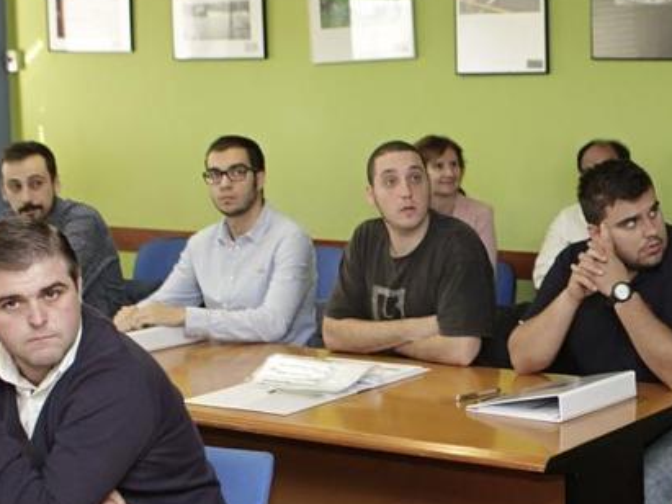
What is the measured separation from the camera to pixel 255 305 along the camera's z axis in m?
5.50

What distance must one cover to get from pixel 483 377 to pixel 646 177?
69 cm

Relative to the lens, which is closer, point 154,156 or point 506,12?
point 506,12

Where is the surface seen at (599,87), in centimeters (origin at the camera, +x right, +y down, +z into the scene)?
(106, -66, 644)

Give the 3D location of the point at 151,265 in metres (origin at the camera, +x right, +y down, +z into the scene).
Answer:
(-0.79, 0.06, 6.84)

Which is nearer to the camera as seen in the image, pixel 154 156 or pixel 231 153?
pixel 231 153

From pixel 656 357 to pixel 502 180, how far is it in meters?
2.72

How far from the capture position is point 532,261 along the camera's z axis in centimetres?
669

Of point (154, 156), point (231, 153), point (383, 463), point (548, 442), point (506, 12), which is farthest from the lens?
point (154, 156)

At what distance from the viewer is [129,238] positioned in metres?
8.06

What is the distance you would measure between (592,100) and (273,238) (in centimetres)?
166

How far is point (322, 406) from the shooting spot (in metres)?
3.98

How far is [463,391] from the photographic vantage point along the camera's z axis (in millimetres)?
4092

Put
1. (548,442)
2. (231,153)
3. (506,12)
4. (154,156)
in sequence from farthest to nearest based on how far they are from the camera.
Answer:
(154,156)
(506,12)
(231,153)
(548,442)

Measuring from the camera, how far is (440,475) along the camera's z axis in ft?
13.4

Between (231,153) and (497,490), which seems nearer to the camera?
(497,490)

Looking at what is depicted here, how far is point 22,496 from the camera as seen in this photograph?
2726mm

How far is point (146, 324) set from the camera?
17.0 feet

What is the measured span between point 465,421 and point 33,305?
1216 mm

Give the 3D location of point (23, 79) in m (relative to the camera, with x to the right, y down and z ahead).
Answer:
(-1.62, -0.90, 8.41)

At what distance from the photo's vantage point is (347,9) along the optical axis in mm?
7178

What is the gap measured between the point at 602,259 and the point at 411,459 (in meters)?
0.89

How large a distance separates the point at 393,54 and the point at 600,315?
2.87 metres
